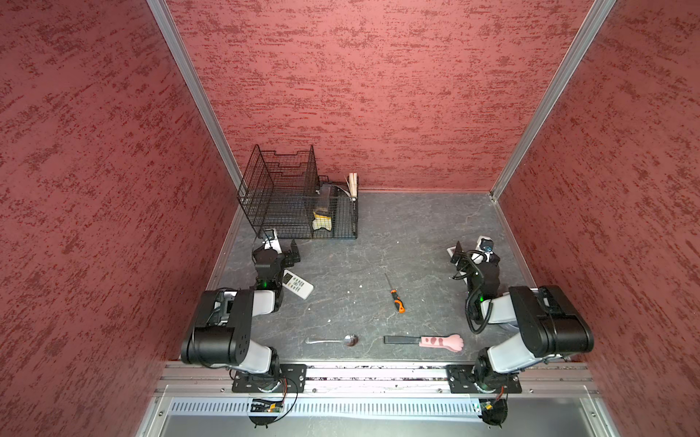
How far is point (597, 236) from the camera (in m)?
0.75
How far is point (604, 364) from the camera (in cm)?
72.3
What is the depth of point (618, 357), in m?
0.69
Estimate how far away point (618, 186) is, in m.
0.69
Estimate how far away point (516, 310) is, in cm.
52.8
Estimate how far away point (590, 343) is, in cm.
45.3
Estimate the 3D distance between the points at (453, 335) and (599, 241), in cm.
49.2
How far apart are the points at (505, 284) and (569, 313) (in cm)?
49.2
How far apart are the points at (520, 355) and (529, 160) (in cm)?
79.1
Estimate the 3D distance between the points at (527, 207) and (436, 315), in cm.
58.3
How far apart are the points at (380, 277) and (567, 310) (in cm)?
56.9
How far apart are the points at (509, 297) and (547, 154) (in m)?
0.64
